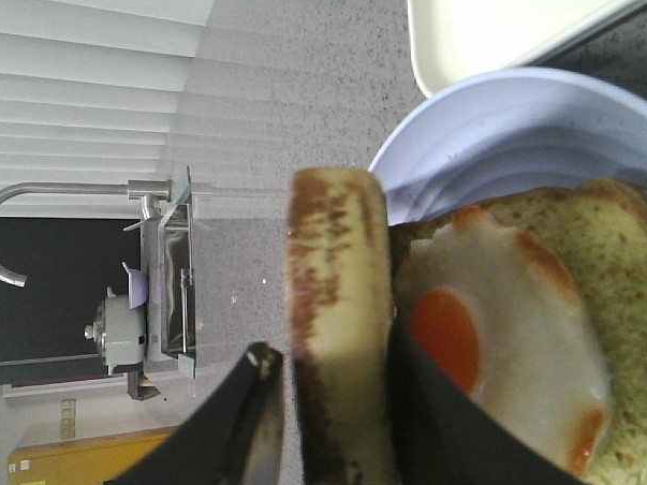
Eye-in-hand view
For my depth test, please say which of the spot at 455,426 and the slice located at 340,313 is the farther object. Answer: Between the spot at 455,426 and the slice located at 340,313, the greater distance from the camera belongs to the slice located at 340,313.
how about the orange yolk located at 444,338, is it farther than 30cm from the camera
(yes/no) Answer: No.
What distance is there between the slice located at 340,313 and the orange yolk located at 444,338? Answer: The estimated distance from the orange yolk located at 444,338 to the slice located at 340,313 is 8.7cm.
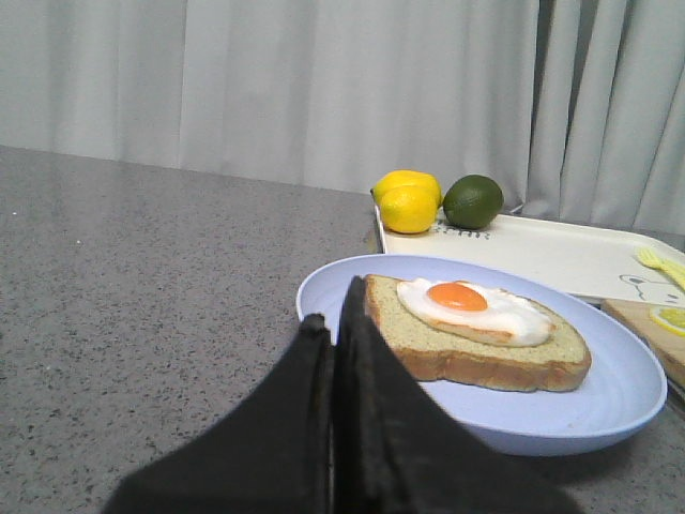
For my depth test, please say which of the spot at 103,440 and the sandwich located at 475,332 is the farther object. Answer: Between the spot at 103,440 and the sandwich located at 475,332, the greater distance from the camera belongs to the sandwich located at 475,332.
how about the spot at 93,80, is it farther than 50cm from the camera
(yes/no) Answer: Yes.
What distance is there between the spot at 240,282 and the white tray located at 556,252? Answer: The estimated distance from the white tray located at 556,252 to the spot at 240,282 is 38.9cm.
